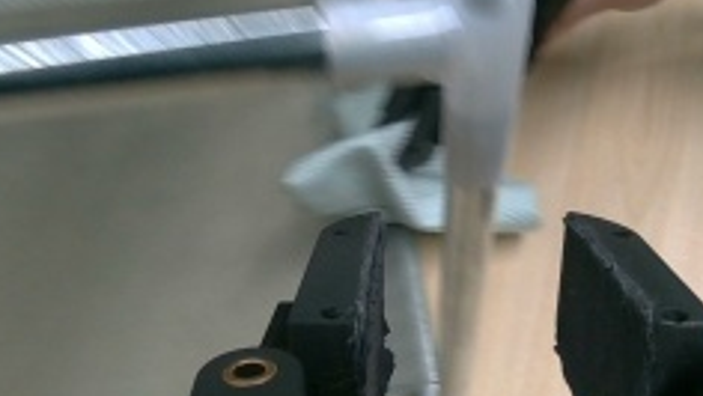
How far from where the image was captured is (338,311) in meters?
0.075

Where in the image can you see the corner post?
(472, 135)

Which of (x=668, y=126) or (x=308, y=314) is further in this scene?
(x=668, y=126)

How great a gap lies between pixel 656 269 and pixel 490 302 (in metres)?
0.210

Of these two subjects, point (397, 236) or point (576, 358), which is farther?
point (397, 236)

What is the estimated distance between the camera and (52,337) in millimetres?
293

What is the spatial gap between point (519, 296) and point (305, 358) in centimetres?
22.9

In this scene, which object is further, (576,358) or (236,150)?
(236,150)

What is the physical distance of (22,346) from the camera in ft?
0.956

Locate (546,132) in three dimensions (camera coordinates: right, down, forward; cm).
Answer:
(10.7, -3.6, 34.5)

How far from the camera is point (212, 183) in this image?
339 mm

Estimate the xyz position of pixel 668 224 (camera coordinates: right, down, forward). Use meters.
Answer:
(0.156, 0.013, 0.303)

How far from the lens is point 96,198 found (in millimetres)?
339

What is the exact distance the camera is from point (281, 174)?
0.340 metres

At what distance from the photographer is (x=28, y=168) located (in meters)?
0.355

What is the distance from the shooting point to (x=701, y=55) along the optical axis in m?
0.375

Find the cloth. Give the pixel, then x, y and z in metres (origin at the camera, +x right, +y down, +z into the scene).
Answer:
(361, 171), at (0.005, -0.011, 0.272)

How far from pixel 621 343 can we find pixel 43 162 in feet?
1.124

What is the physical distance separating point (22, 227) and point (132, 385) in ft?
0.357
